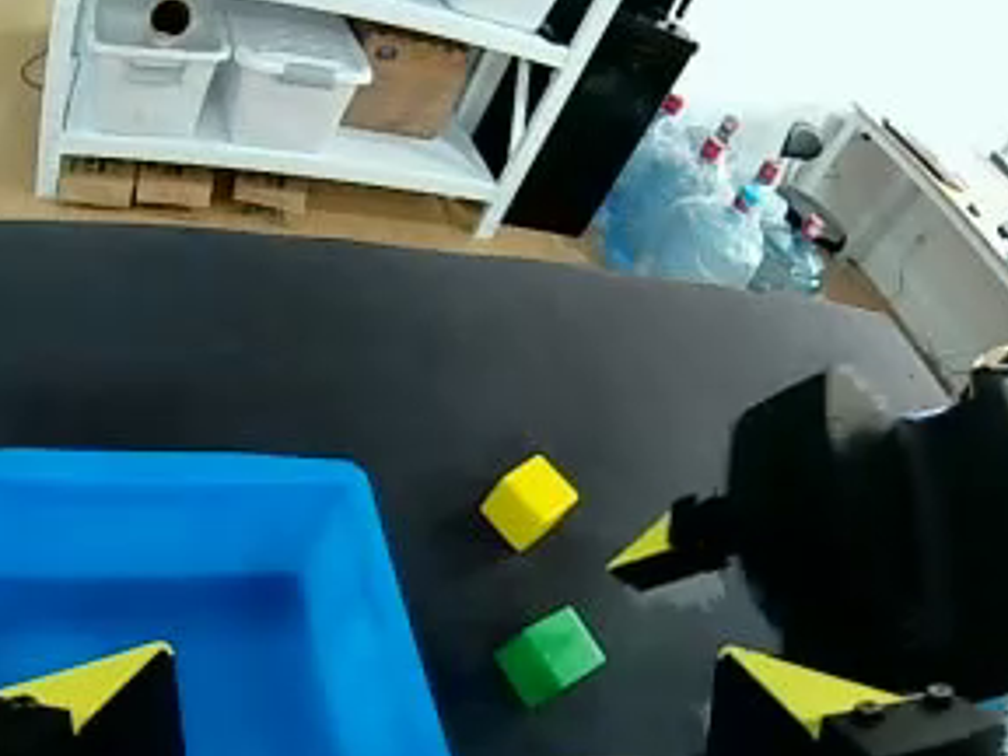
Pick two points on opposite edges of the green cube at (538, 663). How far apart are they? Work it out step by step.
Actual span ≈ 3.9 cm
Opposite edges: (512, 681), (588, 630)
Apparent span = sqrt((588 - 512)^2 + (681 - 630)^2) = 92 px
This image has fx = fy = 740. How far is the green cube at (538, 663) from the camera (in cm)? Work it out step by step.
Depth = focal length * actual span / apparent span = 740 * 3.9 / 92 = 31.4 cm
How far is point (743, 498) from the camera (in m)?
0.163
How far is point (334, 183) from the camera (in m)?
1.793
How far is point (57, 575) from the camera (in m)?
0.250
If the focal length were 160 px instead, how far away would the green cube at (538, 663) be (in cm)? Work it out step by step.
Depth = focal length * actual span / apparent span = 160 * 3.9 / 92 = 6.8 cm
